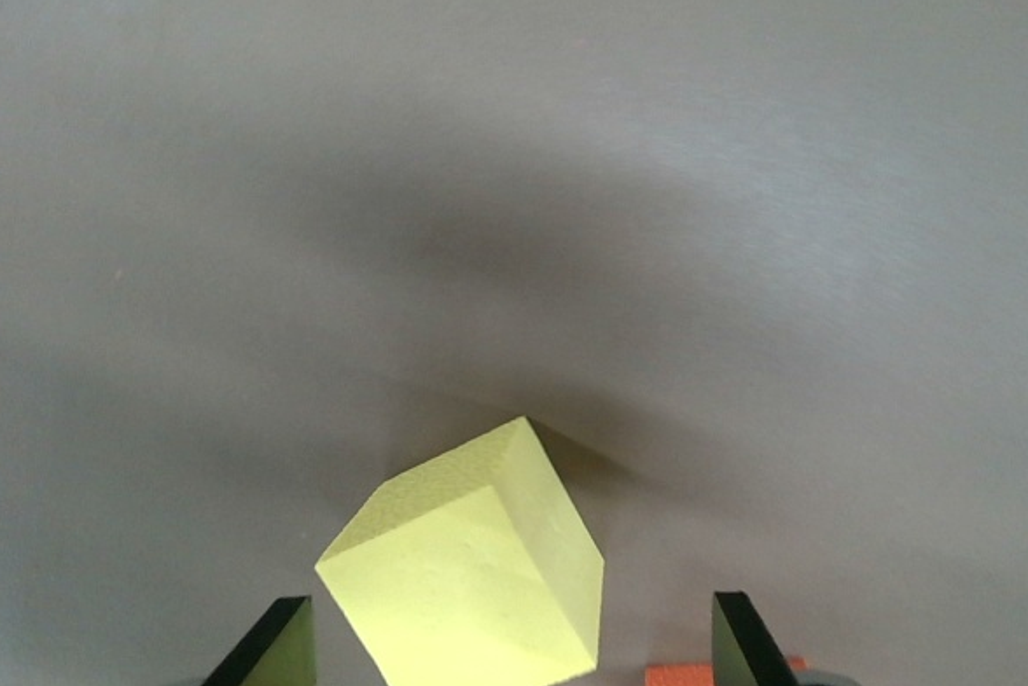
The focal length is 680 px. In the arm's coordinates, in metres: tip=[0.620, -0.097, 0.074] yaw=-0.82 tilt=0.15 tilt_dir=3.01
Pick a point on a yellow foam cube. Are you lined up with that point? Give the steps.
Yellow foam cube: at (467, 571)
Going straight down, the gripper lands at: (526, 564)
Error right in the picture ≈ -0.017 m
Error up in the picture ≈ -0.003 m
Picture right, in the arm's axes = (cos(yaw), sin(yaw)) = (cos(-0.82), sin(-0.82)) = (0.682, -0.731)
Picture up, in the arm's axes = (-sin(yaw), cos(yaw)) = (0.731, 0.682)
Move = error right × picture right + error up × picture up = -0.017 × (0.682, -0.731) + (-0.003) × (0.731, 0.682) = (-0.014, 0.010) m
Target = tip + move = (0.620, -0.097) + (-0.014, 0.010) = (0.606, -0.087) m
Length of the move = √((-0.014)² + 0.010²) = 0.017 m
Lined up (within 0.02 m)? 0.017 < 0.02, so yes
